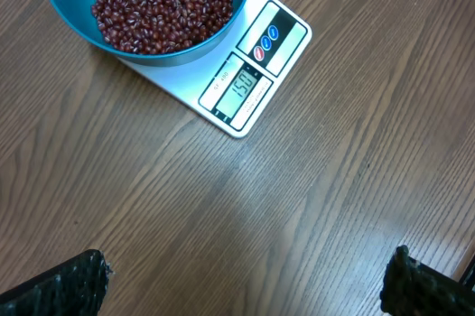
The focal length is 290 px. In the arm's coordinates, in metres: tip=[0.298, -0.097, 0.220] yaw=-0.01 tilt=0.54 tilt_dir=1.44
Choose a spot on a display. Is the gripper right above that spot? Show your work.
Display: pixel (242, 86)
Going straight down, the gripper lands at: (234, 210)
Offset right in the image ≈ 0.007 m
Offset up in the image ≈ 0.133 m
Image right, in the arm's axes = (cos(yaw), sin(yaw)) = (cos(-0.01), sin(-0.01)) = (1.000, -0.010)
Image up, in the arm's axes = (-sin(yaw), cos(yaw)) = (0.010, 1.000)
Move = offset right × image right + offset up × image up = 0.007 × (1.000, -0.010) + 0.133 × (0.010, 1.000) = (0.008, 0.133) m
Target = tip + move = (0.298, -0.097) + (0.008, 0.133) = (0.306, 0.036) m
Distance to move = √(0.008² + 0.133²) = 0.133 m
Lined up (within 0.02 m)? 0.133 ≥ 0.02, so no
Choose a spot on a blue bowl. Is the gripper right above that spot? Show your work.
Blue bowl: pixel (165, 60)
Going straight down, the gripper lands at: (234, 210)
Offset right in the image ≈ -0.060 m
Offset up in the image ≈ 0.130 m
Image right, in the arm's axes = (cos(yaw), sin(yaw)) = (cos(-0.01), sin(-0.01)) = (1.000, -0.010)
Image up, in the arm's axes = (-sin(yaw), cos(yaw)) = (0.010, 1.000)
Move = offset right × image right + offset up × image up = -0.060 × (1.000, -0.010) + 0.130 × (0.010, 1.000) = (-0.059, 0.131) m
Target = tip + move = (0.298, -0.097) + (-0.059, 0.131) = (0.239, 0.034) m
Distance to move = √((-0.059)² + 0.131²) = 0.144 m
Lined up (within 0.02 m)? 0.144 ≥ 0.02, so no
